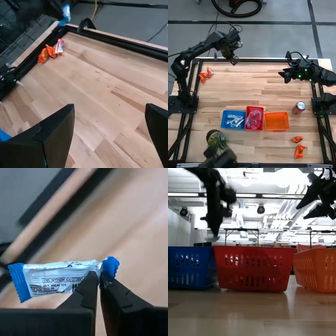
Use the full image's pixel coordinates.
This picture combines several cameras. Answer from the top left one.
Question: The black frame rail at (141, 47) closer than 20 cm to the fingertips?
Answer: No.

